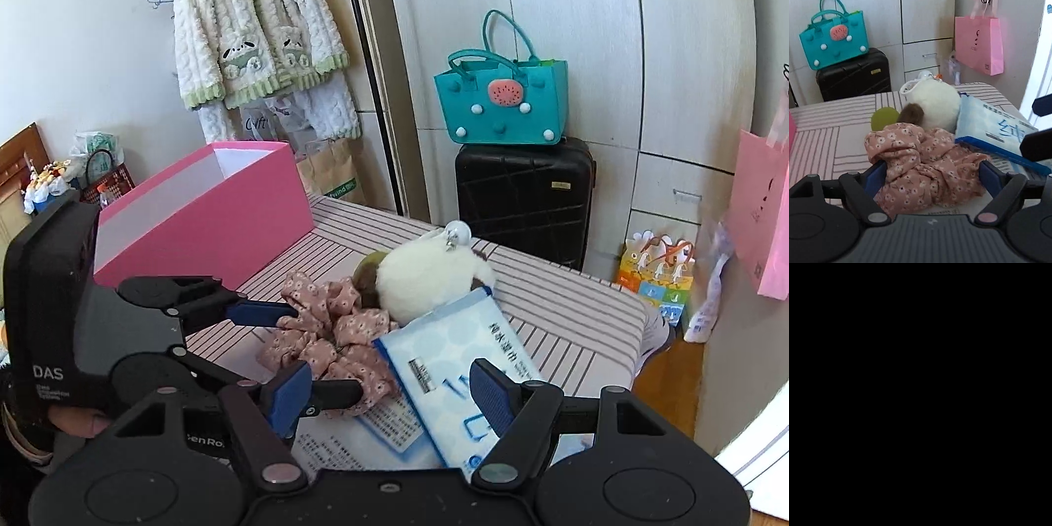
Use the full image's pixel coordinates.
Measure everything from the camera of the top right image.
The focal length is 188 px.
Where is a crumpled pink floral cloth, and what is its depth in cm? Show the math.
Location: (925, 166)
Endpoints: (922, 127), (936, 205)
Size in the image = √((936 − 922)² + (205 − 127)²) = 79 px
Actual size ≈ 6.4 cm
Distance from the camera = focal length × actual size ÷ size in the image = 188 × 6.4 ÷ 79 = 15.2 cm
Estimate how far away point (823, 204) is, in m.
0.060
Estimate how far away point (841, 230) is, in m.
0.048
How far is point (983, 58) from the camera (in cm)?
79.9
